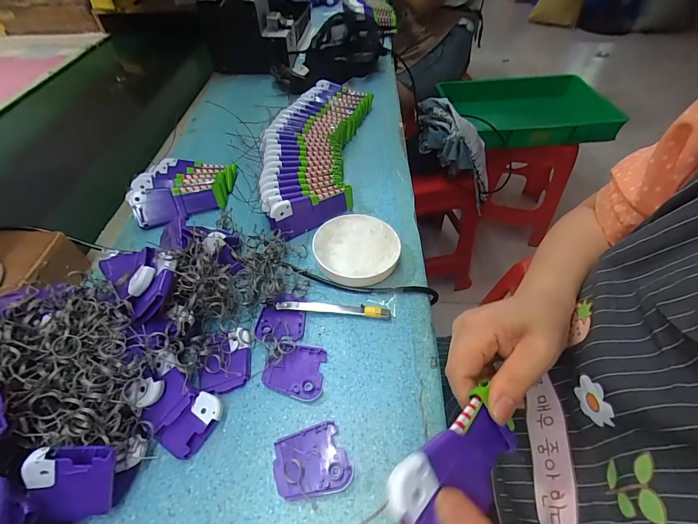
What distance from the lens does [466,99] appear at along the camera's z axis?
124.7 cm

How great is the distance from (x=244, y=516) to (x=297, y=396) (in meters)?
0.097

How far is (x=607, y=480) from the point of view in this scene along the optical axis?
21.9 cm

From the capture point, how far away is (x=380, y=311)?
1.213ft

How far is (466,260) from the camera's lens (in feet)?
3.668

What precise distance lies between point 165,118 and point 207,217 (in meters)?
0.915

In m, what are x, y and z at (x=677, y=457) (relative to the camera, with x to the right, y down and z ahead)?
(0.183, 0.109, 0.186)

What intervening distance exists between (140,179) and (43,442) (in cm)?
33.5

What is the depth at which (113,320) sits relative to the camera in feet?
0.976

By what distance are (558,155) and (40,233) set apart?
138.5cm

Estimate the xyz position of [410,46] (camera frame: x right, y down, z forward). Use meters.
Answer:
(0.233, -0.811, 1.252)

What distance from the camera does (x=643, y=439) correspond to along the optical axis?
203 mm

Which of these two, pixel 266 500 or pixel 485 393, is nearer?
pixel 485 393

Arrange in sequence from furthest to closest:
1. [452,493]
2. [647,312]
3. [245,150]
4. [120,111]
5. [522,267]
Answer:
[120,111]
[522,267]
[245,150]
[647,312]
[452,493]

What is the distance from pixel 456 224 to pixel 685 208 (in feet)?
3.781

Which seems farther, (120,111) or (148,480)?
(120,111)

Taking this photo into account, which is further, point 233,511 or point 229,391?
point 229,391

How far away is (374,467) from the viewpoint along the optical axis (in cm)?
28.4

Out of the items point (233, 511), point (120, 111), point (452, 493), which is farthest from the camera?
point (120, 111)

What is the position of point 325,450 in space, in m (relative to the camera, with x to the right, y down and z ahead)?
(-0.020, 0.165, 0.292)

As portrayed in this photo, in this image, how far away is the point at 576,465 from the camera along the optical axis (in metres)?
0.244

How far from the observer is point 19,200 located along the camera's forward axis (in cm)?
137.8

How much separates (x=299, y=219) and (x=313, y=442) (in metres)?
0.262
